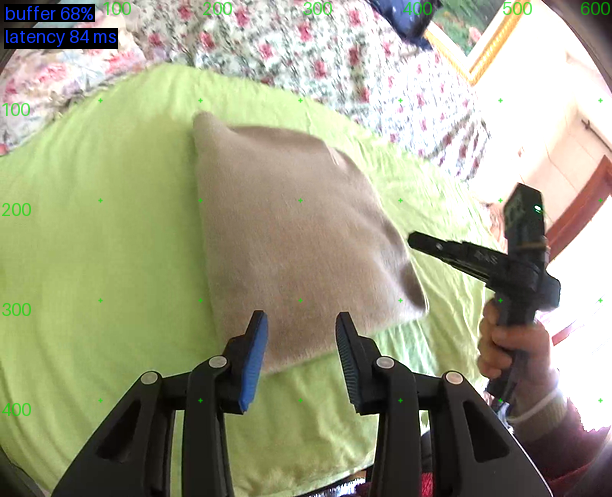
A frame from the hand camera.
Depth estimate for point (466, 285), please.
about 14.5 in
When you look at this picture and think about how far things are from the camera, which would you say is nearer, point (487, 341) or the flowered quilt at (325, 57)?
point (487, 341)
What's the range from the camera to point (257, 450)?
about 4.9 in
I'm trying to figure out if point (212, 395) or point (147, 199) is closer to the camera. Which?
point (212, 395)
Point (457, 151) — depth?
about 29.6 in
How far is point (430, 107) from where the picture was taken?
about 23.7 in
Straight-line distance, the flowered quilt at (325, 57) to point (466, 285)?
about 23.9 in
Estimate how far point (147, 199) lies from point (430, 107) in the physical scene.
about 33.6 in
